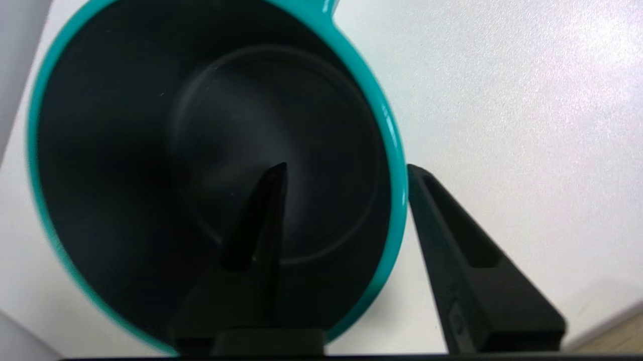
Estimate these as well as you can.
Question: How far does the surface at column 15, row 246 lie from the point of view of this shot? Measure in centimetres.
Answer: 20.4

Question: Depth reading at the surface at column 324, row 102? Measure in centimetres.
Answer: 10.6

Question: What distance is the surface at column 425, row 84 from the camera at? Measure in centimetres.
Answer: 13.4

